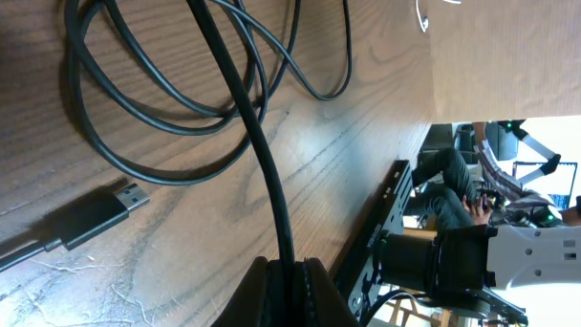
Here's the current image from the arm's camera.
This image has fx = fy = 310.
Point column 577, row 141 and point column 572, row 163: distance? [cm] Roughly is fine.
Looks like 22 cm.

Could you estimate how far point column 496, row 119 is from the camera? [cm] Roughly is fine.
The camera is 75 cm from point column 496, row 119.

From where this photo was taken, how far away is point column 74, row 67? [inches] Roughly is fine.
It's 5 in away.

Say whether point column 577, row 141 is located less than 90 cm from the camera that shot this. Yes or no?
no

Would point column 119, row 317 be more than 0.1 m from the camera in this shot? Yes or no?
yes

